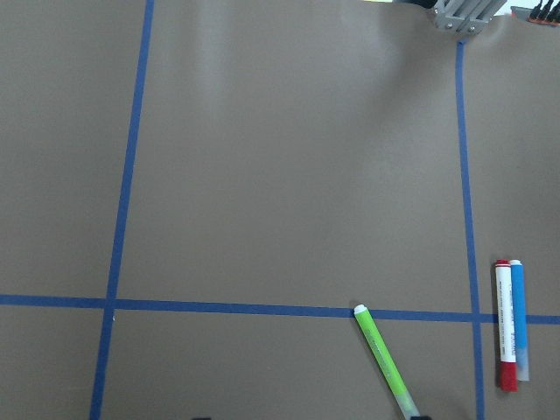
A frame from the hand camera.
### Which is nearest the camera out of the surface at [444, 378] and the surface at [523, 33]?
surface at [444, 378]

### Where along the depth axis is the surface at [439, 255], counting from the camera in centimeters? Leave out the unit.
47.8

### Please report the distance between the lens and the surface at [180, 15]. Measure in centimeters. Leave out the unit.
49.5

